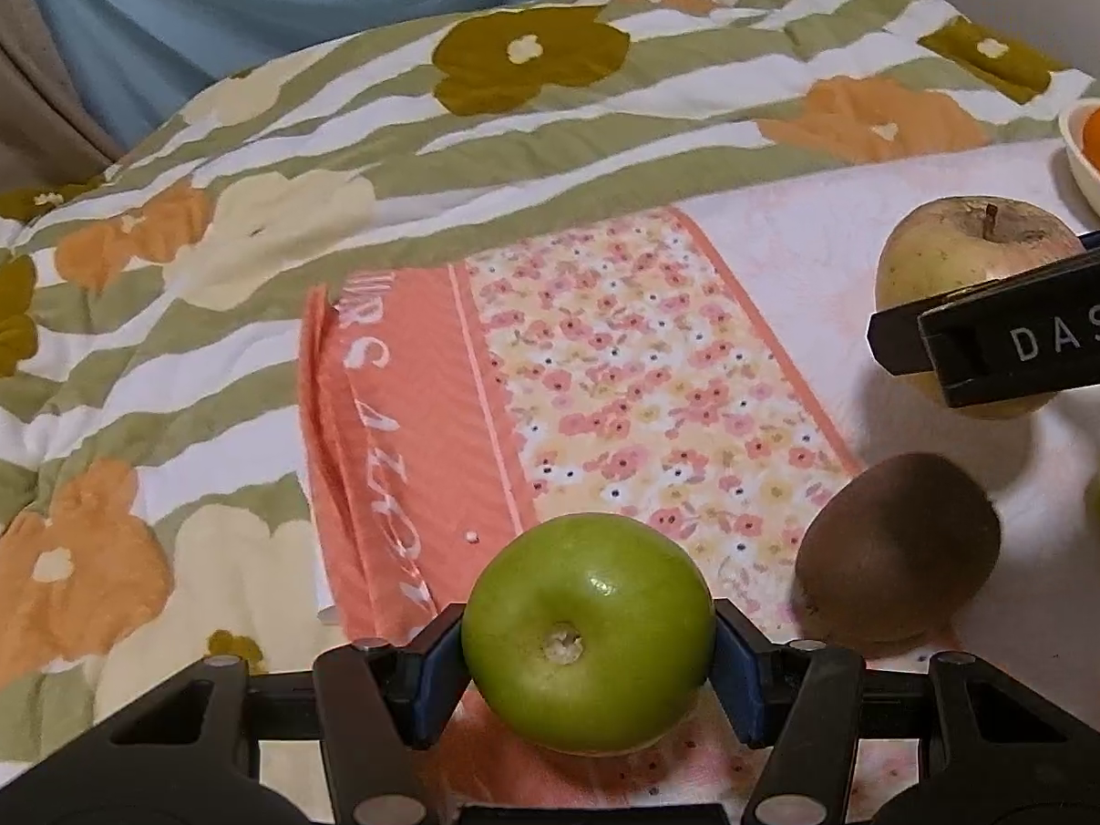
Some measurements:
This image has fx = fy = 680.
[request] On a mirror-reversed display of this view, which side of the green apple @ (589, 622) would the brown kiwi show up on, right or left?
[reply] left
[request] To increase the gap between the green apple and the brown kiwi by moving only the green apple, do I sweep it left or right in the image?
[reply] left
